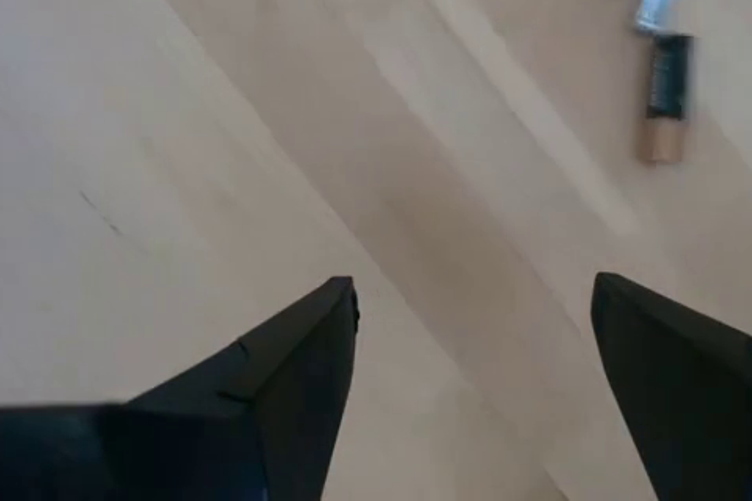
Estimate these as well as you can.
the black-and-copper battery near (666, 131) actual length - 4.8 cm.
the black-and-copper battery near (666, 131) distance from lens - 19.1 cm.
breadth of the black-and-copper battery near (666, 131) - 1.4 cm.
